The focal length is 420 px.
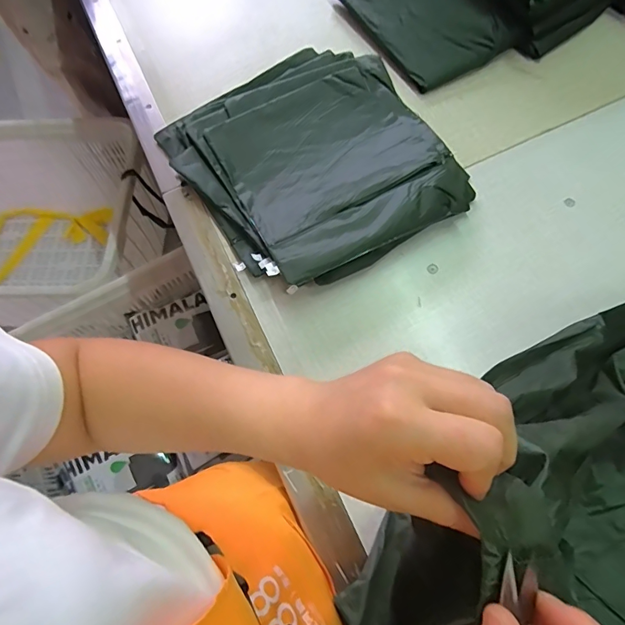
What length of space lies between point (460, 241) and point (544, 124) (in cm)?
24.8

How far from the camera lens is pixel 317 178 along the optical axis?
1.962 ft

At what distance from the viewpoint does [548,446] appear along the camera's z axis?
0.249 meters

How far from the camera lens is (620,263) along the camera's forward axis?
1.779 ft

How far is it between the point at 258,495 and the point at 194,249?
335 millimetres

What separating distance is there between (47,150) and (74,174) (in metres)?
0.106

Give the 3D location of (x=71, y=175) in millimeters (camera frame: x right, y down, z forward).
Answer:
(-807, -460, 1409)

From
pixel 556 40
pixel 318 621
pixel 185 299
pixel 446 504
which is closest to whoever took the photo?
pixel 446 504

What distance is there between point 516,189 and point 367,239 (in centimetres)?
24.8

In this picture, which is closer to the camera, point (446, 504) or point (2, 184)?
point (446, 504)

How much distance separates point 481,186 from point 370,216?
18.5cm

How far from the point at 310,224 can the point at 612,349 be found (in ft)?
1.191

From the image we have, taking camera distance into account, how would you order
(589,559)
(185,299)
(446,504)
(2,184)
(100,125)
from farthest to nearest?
(2,184) → (100,125) → (185,299) → (589,559) → (446,504)

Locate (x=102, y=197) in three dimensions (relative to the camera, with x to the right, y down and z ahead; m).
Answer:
(-0.747, -0.410, 1.496)

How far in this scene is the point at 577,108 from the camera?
2.101 feet

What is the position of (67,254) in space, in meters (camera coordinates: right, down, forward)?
(-0.884, -0.209, 1.518)

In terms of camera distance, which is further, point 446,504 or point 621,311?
point 621,311

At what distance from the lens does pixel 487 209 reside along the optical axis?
0.583 meters

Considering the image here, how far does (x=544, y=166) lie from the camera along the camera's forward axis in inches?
23.89

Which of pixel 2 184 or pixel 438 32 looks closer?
pixel 438 32

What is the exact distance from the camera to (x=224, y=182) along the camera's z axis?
1.980 ft

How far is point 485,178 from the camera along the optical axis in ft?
1.982

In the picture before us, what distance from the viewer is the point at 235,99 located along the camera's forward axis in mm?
668
